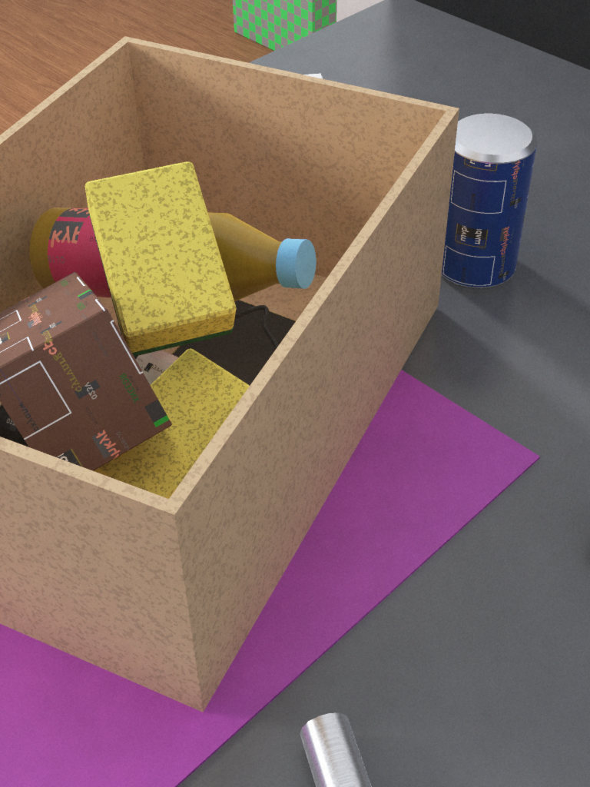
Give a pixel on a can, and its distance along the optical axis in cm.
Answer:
[488, 200], 77.4 cm

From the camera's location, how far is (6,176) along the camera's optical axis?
2.266 feet

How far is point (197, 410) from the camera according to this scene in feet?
1.983

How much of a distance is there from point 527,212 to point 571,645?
432 mm

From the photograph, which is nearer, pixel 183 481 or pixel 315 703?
pixel 183 481

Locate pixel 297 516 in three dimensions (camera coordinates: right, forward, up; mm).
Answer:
(2, 632, -74)

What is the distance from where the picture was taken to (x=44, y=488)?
0.491 meters

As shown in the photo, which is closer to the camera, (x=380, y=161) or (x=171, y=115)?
(x=380, y=161)

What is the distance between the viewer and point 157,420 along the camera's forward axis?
551 mm

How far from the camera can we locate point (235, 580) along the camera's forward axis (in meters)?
0.560

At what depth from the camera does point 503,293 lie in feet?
2.734

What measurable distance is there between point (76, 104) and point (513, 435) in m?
0.382

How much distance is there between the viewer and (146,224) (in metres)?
0.597

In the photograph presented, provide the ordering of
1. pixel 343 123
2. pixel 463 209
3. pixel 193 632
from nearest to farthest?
pixel 193 632 → pixel 343 123 → pixel 463 209

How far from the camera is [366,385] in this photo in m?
0.691

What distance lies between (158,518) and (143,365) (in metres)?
0.235

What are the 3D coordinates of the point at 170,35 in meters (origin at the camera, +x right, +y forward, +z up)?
(-0.324, 2.738, 0.929)

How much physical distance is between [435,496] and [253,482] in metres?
0.182

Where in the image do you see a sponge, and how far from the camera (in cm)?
[160, 258], 59.2 cm
